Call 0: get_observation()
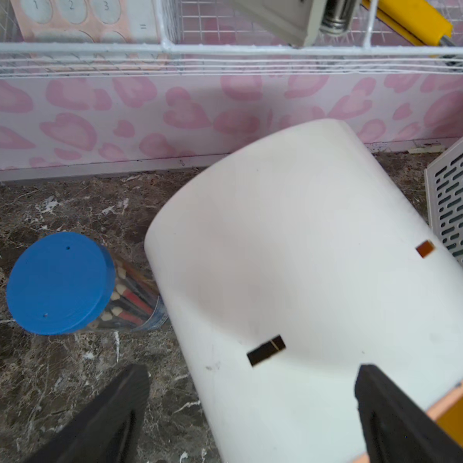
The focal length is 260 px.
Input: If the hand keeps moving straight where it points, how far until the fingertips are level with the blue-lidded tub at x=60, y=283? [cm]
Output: 8.6
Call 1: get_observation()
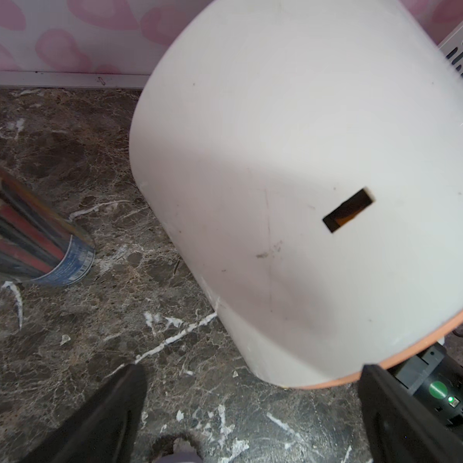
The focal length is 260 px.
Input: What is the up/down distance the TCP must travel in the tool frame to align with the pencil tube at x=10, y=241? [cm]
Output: 1.0 up
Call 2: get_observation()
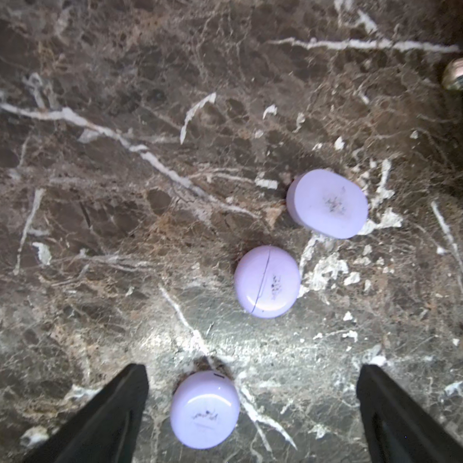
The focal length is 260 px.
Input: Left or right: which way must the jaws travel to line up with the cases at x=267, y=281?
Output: right
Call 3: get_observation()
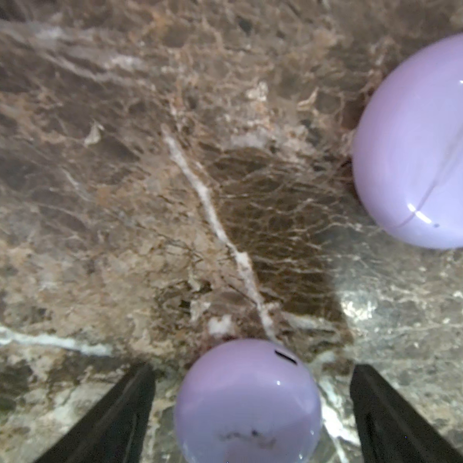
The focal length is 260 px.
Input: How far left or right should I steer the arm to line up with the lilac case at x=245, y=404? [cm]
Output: 0.2 left
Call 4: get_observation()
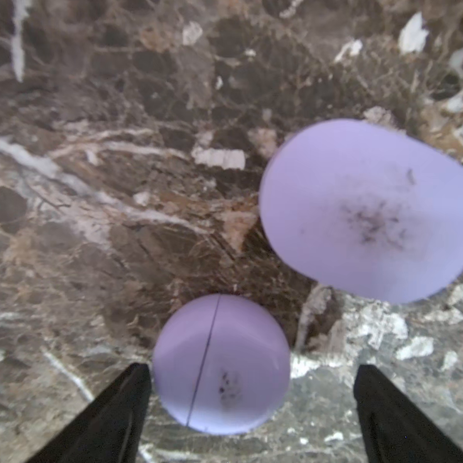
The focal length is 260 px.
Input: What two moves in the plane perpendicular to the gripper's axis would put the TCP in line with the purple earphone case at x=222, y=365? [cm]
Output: 1.0 left, then 1.3 up
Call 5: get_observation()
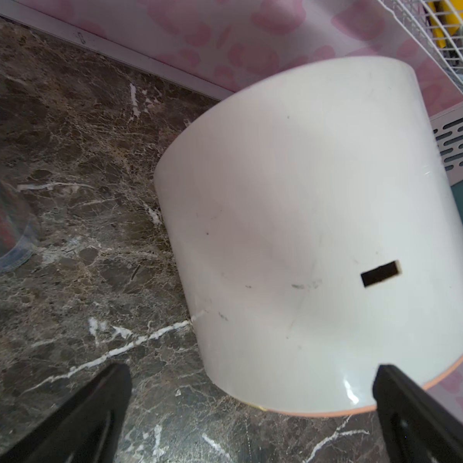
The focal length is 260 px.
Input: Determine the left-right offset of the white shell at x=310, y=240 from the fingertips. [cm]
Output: 3.1 right
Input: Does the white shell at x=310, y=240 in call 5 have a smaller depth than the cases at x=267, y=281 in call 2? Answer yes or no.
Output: Yes
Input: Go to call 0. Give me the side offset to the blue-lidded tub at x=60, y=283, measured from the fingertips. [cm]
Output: 13.5 left
